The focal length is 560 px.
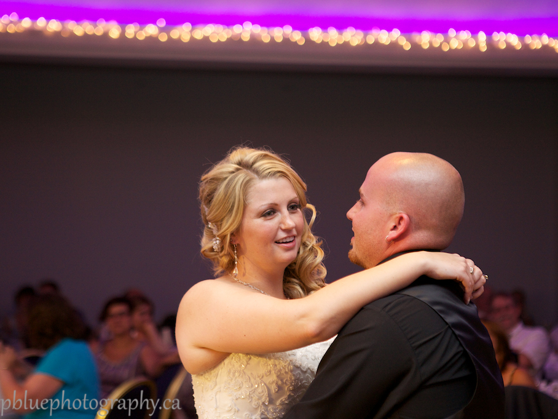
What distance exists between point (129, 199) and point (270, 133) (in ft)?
6.00

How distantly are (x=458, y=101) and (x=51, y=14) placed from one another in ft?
15.2

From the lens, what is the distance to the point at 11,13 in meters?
5.16

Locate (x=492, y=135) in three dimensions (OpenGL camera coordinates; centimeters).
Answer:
(259, 90, -685)

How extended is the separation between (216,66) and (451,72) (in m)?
2.61

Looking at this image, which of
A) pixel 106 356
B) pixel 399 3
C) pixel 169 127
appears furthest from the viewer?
pixel 169 127

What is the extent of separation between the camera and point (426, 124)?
6804mm

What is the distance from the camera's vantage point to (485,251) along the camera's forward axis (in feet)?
22.4

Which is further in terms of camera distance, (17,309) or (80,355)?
(17,309)

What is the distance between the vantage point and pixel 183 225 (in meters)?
6.66

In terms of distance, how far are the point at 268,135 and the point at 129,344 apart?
3.26 meters

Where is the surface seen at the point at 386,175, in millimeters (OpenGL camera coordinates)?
(286, 92, -1501)

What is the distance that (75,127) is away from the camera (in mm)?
6502

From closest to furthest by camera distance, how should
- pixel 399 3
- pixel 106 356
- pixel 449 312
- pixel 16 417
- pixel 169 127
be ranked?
pixel 449 312, pixel 16 417, pixel 106 356, pixel 399 3, pixel 169 127

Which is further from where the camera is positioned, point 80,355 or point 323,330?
point 80,355

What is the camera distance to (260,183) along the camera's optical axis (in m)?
1.94

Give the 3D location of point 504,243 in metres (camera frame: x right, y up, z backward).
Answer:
(2.73, -0.42, -6.84)

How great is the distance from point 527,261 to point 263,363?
583 cm

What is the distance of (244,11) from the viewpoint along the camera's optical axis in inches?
206

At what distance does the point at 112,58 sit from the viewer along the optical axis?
5656 millimetres

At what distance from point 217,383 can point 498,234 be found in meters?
5.76

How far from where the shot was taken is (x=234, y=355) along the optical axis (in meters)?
1.84
